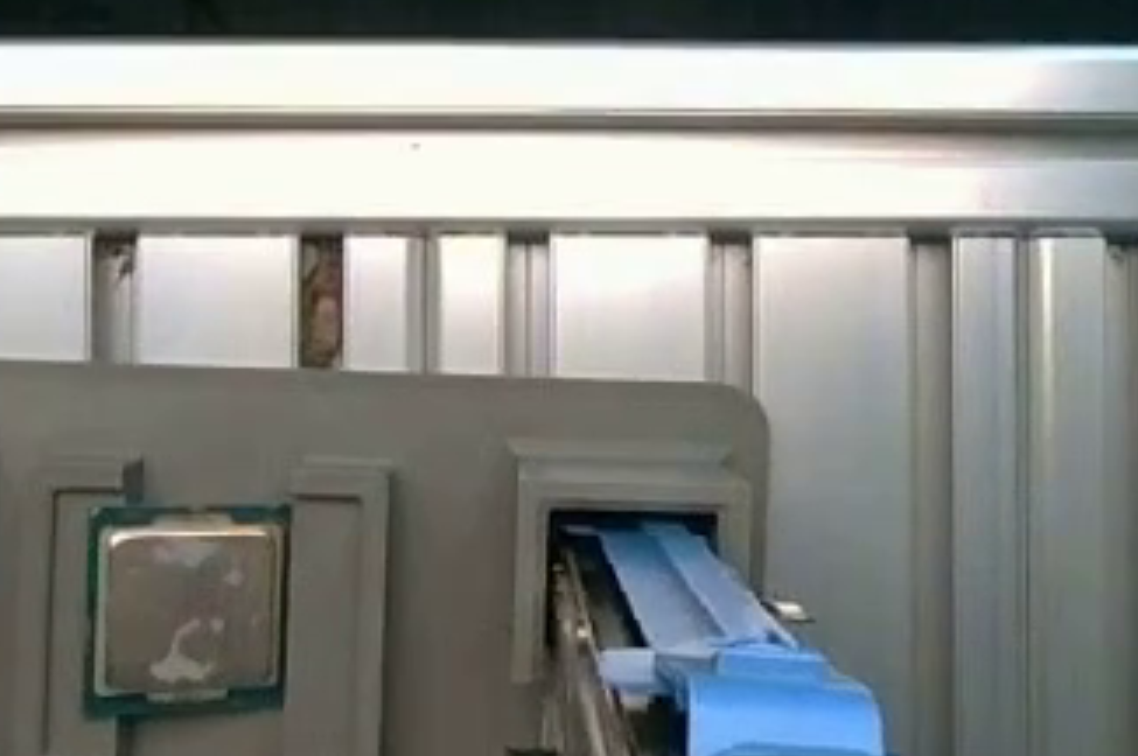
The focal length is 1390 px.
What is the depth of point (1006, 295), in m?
0.274
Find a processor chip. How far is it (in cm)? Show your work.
Pixel: (187, 579)
Opposite edges: (185, 509), (185, 708)
Size in pixels = 708 − 509 = 199 px
True size ≈ 3.6 cm
Distance from the camera = focal length × true size / size in pixels = 1390 × 3.6 / 199 = 25.1 cm
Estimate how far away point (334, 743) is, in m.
0.249
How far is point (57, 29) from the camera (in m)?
1.069
